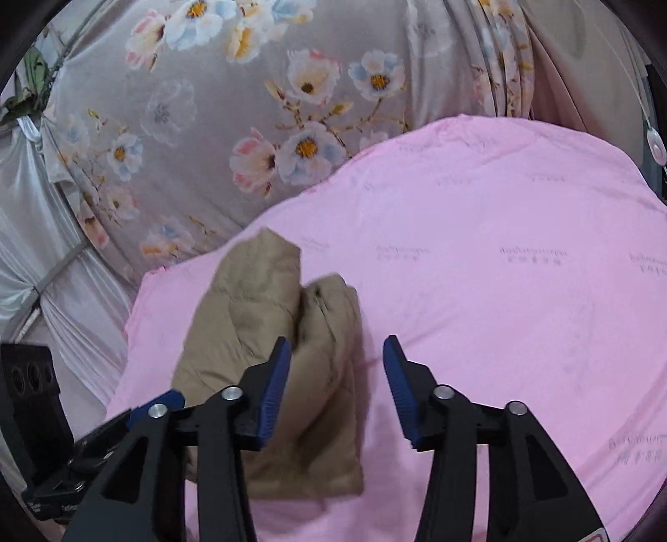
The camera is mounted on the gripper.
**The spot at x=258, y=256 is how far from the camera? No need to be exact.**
26 centimeters.

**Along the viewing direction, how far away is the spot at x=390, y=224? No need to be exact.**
48 centimeters.

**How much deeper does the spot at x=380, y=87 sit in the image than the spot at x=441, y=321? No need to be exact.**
30 centimeters.

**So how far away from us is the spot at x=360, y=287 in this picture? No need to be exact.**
39 centimeters.

